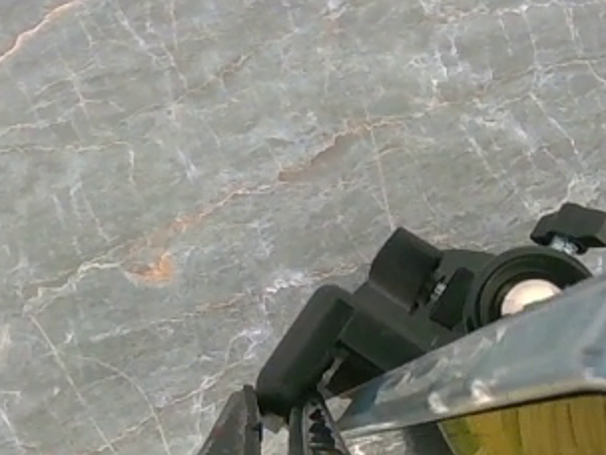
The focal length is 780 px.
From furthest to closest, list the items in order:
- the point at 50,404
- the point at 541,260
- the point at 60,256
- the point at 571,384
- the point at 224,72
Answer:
the point at 224,72
the point at 60,256
the point at 50,404
the point at 541,260
the point at 571,384

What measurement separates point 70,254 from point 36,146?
55 millimetres

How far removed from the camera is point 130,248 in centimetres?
34.4

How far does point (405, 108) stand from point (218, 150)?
86mm

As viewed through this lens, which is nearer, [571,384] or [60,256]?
[571,384]

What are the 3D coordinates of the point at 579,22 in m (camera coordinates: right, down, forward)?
(0.126, -0.093, 0.372)

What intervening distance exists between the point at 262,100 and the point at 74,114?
0.087 metres

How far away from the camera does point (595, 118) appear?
14.02 inches

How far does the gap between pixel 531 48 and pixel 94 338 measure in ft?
0.771

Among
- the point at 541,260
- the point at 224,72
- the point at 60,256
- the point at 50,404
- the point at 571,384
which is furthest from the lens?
the point at 224,72

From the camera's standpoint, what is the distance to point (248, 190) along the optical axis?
0.351 m

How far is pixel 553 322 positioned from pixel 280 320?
0.272 m

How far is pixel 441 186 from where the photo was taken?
348 millimetres

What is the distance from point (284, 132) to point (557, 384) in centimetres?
30.5

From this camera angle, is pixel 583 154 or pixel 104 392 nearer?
pixel 104 392

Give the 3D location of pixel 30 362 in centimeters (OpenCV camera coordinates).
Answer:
(-11.7, 5.8, 32.9)

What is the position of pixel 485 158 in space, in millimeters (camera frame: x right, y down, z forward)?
(80, -30, 352)

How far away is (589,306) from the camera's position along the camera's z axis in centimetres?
5.9

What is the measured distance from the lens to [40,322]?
0.334 metres

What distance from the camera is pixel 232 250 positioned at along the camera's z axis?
342 millimetres

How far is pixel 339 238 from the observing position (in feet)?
1.122

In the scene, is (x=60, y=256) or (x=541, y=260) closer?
(x=541, y=260)

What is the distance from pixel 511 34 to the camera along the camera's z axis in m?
0.371
